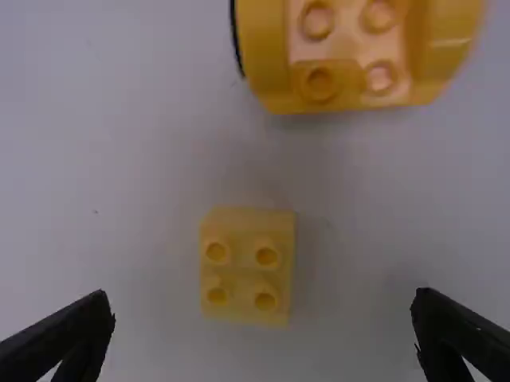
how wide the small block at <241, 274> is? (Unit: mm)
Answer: About 31 mm.
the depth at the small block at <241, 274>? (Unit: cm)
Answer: About 10.4 cm.
